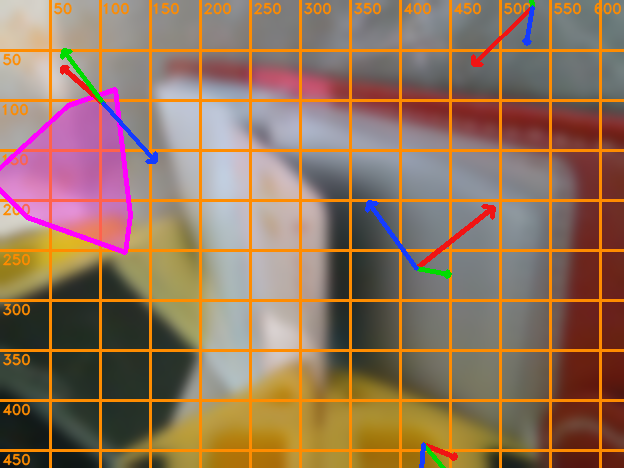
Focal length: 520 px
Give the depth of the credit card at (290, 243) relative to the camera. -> 0.091 metres
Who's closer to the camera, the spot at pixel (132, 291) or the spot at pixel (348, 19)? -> the spot at pixel (348, 19)
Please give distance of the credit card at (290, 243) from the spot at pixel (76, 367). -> 0.068 metres
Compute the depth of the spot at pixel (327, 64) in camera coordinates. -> 0.096 metres
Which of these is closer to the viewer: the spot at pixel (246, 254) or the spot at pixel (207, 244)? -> the spot at pixel (246, 254)
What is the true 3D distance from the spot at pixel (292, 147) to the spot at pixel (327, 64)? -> 0.017 metres
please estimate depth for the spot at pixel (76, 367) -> 0.125 metres
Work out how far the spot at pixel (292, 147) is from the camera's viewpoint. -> 0.100 metres
